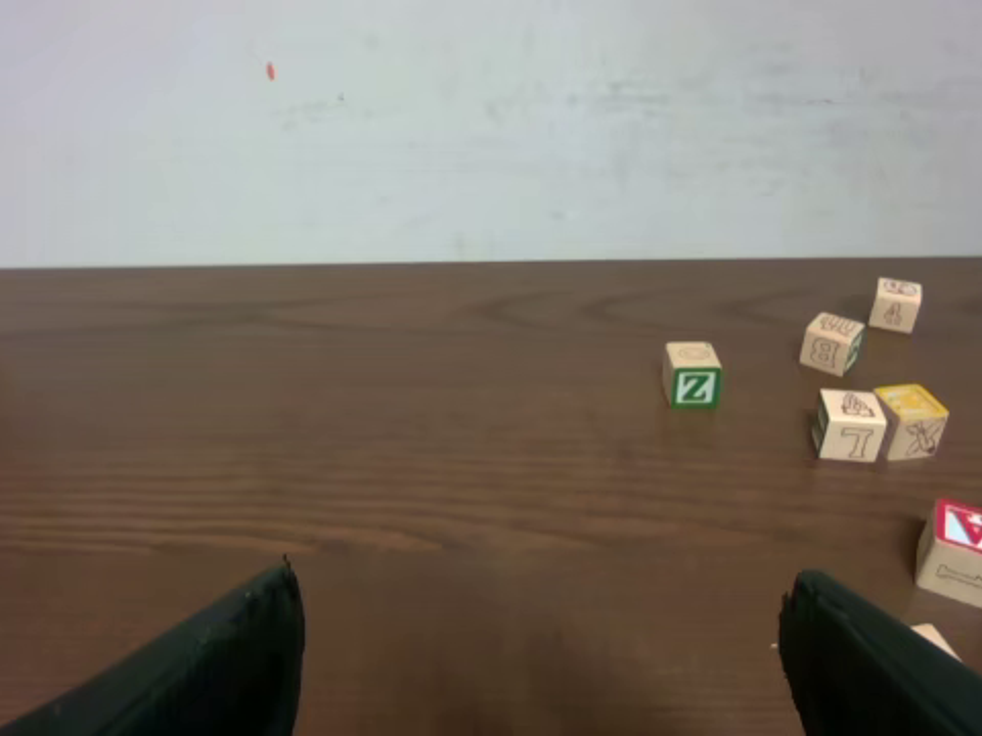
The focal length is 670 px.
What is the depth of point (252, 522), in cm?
33.2
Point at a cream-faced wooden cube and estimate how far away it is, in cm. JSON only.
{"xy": [964, 544], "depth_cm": 27.9}
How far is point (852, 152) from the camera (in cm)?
56.2
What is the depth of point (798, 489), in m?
0.352
